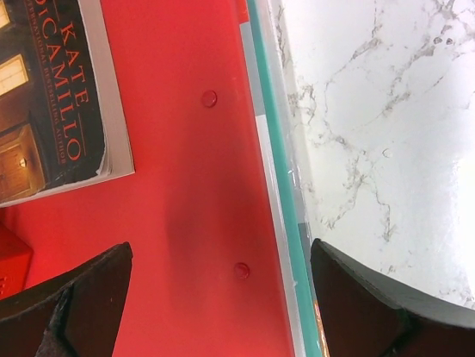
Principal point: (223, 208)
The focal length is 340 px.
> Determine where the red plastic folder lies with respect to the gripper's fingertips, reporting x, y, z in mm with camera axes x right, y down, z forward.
[-14, -15, 30]
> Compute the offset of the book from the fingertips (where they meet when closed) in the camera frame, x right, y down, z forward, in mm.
[-122, -88, 55]
